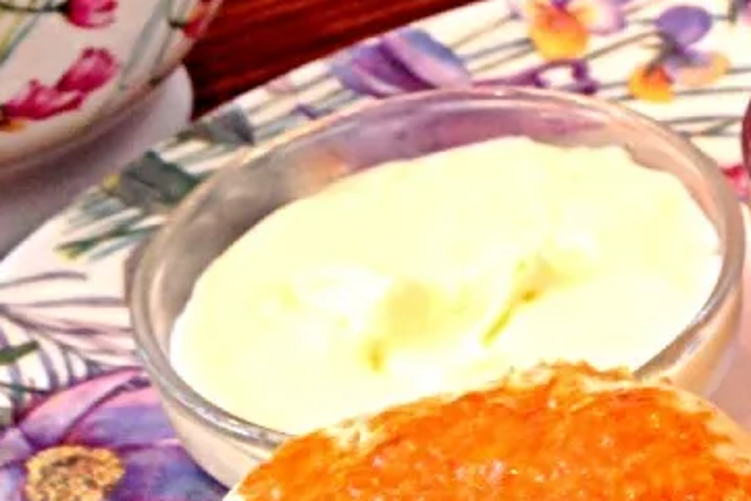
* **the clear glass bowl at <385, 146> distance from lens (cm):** 39.9
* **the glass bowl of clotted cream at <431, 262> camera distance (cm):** 37.6
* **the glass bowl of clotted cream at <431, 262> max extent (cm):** 7.1
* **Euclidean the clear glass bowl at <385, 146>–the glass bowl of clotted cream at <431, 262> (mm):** 29
